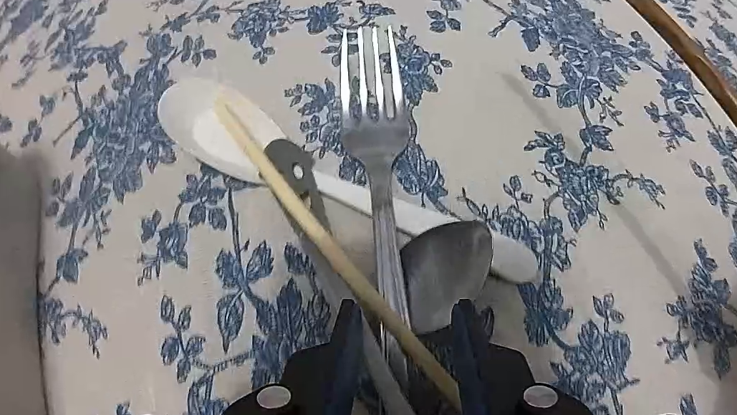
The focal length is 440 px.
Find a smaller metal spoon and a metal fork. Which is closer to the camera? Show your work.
Smaller metal spoon: at (448, 261), depth ≈ 13.7 cm
Metal fork: at (377, 118), depth ≈ 17.6 cm
Compare the depths: 13.7 < 17.6
Closer to the camera: smaller metal spoon
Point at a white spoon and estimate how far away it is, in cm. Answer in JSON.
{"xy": [218, 135], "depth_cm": 16.1}
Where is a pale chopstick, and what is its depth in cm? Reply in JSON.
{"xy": [330, 240], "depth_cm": 14.2}
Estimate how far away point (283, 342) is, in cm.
13.4
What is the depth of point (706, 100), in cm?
19.6
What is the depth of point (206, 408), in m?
0.12
